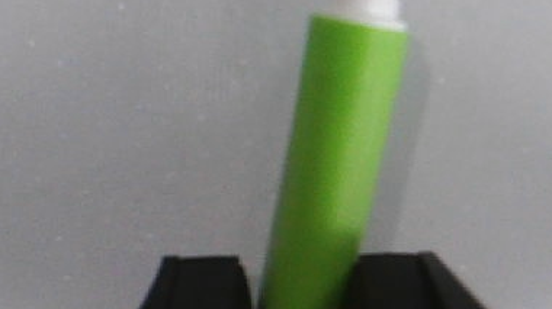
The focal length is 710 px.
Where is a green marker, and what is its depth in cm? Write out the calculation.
Position in the image: (356, 42)
Endpoints: (273, 224), (359, 239)
Apparent span = √((359 − 273)² + (239 − 224)²) = 87 px
Physical span ≈ 1.3 cm
Distance = focal length × physical span ÷ apparent span = 710 × 1.3 ÷ 87 = 10.6 cm
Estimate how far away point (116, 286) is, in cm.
12.6
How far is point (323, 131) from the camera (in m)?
0.102
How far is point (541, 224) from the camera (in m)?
0.117
